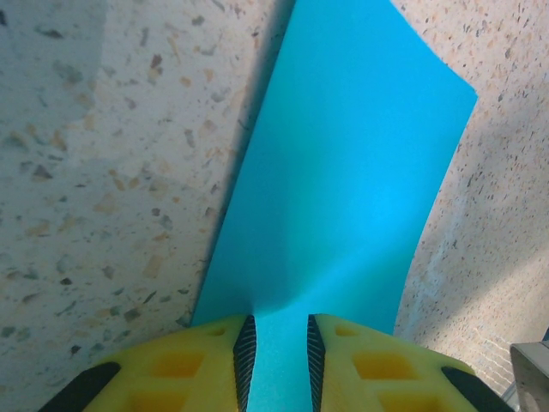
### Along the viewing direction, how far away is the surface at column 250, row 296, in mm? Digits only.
89

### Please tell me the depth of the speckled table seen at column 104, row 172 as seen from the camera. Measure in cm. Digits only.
5.8

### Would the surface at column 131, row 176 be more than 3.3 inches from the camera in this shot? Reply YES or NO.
NO.

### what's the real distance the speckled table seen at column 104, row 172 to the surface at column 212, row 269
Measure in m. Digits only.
0.033

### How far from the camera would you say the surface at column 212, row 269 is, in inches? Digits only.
3.1

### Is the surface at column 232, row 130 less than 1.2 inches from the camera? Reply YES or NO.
NO.

